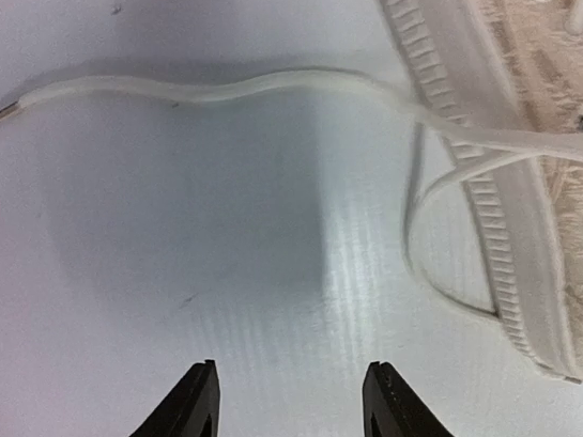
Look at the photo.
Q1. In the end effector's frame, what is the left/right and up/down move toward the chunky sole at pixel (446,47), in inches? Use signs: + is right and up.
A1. (1.9, 3.3)

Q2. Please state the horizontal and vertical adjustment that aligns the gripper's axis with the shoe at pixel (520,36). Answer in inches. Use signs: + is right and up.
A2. (2.5, 3.6)

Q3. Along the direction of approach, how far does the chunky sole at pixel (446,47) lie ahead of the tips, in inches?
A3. 2.0

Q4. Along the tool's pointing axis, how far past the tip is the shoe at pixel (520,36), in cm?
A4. 3.2

